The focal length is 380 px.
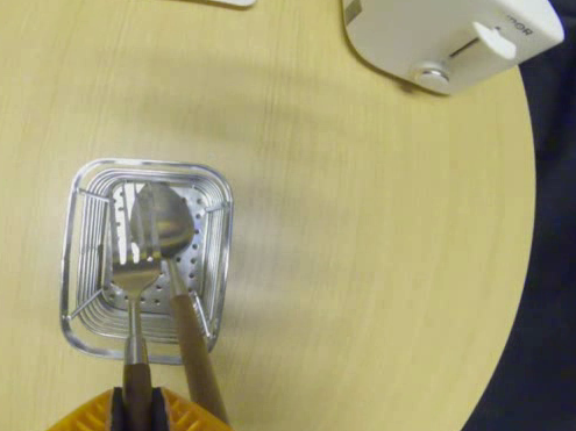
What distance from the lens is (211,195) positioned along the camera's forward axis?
252 mm

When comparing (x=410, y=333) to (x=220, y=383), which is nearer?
(x=220, y=383)

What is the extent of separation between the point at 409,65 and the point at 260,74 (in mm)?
119

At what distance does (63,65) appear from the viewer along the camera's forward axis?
22.9 centimetres

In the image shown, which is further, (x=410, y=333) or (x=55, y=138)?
(x=410, y=333)

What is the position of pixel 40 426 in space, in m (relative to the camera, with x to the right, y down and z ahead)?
(-0.181, 0.203, 0.207)

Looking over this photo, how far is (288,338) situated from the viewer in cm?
26.9

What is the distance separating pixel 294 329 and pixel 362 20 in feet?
0.880

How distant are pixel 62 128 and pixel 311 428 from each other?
34.4 cm

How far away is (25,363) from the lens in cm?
20.9

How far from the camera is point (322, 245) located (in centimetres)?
27.8

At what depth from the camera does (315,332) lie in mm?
275

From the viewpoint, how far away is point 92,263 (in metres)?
0.231

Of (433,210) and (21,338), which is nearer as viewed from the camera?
(21,338)

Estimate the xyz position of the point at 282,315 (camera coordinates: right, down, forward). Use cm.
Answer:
(-0.1, 8.2, 26.7)

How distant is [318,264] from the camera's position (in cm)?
27.7

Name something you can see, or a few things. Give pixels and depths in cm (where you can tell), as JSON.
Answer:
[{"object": "fork", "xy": [134, 272]}, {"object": "table", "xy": [319, 295], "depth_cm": 27.6}, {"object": "wire cutlery holder", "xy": [86, 318]}]

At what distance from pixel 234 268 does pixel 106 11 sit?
0.259 metres
